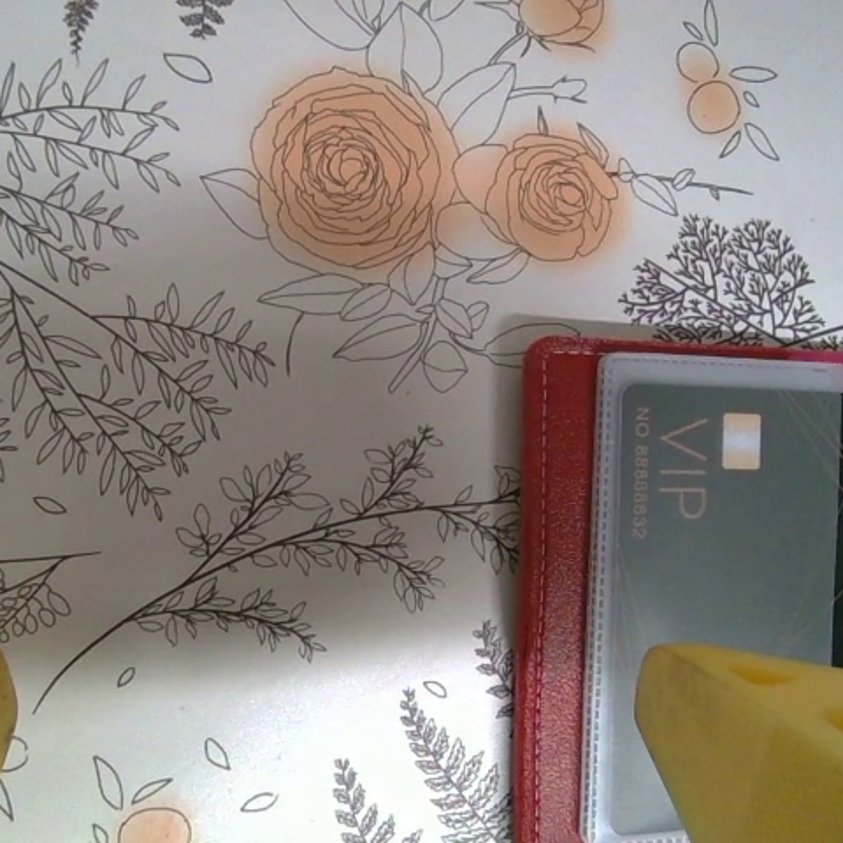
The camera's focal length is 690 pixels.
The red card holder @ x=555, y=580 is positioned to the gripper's right.
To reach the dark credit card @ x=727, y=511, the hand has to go right.
